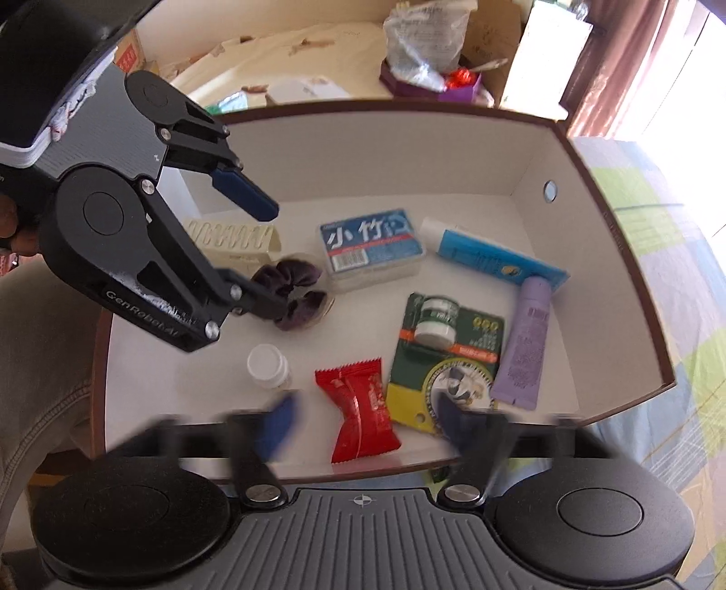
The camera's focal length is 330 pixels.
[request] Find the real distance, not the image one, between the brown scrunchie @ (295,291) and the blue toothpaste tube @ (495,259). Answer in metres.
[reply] The vector from the brown scrunchie @ (295,291) to the blue toothpaste tube @ (495,259) has a length of 0.17 m.
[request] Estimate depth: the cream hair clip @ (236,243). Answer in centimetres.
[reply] The camera sees the cream hair clip @ (236,243) at a depth of 25 cm.
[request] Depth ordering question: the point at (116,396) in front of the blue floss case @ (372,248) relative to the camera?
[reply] Yep.
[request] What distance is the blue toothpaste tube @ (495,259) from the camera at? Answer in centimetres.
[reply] The camera is separated from the blue toothpaste tube @ (495,259) by 27 cm.
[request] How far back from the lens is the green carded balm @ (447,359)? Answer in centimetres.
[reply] Along the camera's viewing axis, the green carded balm @ (447,359) is 26 cm out.
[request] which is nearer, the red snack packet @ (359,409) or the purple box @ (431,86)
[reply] The nearer to the camera, of the red snack packet @ (359,409) and the purple box @ (431,86), is the red snack packet.
